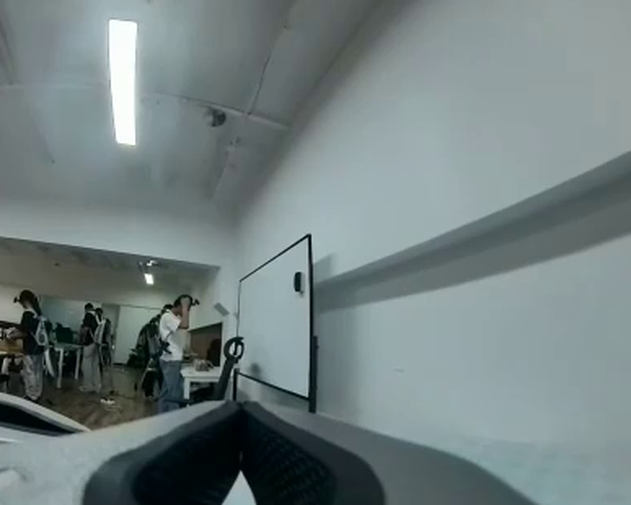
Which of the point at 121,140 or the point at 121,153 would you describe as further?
the point at 121,153

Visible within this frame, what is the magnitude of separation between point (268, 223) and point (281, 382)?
1574 millimetres

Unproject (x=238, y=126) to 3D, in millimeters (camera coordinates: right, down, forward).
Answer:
(-701, -1284, 2267)

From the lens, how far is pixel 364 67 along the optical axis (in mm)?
1485

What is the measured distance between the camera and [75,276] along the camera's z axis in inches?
164.04

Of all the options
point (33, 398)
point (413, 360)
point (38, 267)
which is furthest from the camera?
point (38, 267)

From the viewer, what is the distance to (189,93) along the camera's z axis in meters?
1.937

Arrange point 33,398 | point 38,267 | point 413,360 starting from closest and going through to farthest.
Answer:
1. point 413,360
2. point 33,398
3. point 38,267

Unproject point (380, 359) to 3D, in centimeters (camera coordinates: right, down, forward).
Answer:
(36.1, 54.7, 125.3)

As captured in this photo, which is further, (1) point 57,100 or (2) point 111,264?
(2) point 111,264

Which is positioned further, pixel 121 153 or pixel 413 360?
pixel 121 153

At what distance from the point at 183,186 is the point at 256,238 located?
1.753m

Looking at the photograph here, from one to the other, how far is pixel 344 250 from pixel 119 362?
5.904 m

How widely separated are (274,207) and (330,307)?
1.190 metres

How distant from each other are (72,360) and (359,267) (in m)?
6.478

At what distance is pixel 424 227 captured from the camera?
1027 mm

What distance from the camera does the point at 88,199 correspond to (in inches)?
98.86

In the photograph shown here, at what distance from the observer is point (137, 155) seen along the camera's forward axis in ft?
8.628

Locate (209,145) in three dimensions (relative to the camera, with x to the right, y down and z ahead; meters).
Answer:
(-1.211, -1.333, 2.693)

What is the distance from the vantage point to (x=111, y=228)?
8.469ft

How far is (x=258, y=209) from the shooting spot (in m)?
2.814

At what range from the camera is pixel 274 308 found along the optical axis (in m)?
1.689

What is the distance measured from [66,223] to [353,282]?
3.642 meters
